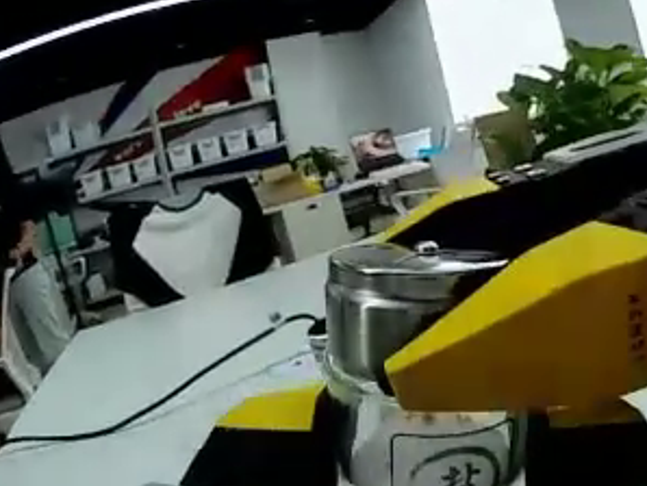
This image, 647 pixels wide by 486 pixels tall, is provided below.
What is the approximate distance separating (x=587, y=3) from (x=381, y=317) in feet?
9.961

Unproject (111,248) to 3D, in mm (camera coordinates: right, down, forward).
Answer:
(-602, 31, 1193)

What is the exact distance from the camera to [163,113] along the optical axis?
504.0 centimetres

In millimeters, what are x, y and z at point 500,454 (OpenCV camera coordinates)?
(34, 46, 84)

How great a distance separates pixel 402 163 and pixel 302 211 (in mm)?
956

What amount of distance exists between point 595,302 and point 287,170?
3232 millimetres

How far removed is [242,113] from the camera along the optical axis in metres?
5.141

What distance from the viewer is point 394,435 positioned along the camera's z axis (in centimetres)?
8.5

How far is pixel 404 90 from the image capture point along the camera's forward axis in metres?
5.016

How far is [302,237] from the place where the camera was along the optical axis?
3.013 m

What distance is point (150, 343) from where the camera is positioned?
0.852 m

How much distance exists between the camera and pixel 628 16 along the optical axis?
193.8cm

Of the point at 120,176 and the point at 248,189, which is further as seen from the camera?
the point at 120,176

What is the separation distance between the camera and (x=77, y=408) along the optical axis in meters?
0.608

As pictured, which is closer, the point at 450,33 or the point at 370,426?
the point at 370,426

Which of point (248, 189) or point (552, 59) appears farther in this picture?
point (552, 59)

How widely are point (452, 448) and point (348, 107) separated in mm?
5562

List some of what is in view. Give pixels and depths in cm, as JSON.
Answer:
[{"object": "plant", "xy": [589, 92], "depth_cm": 75.4}]
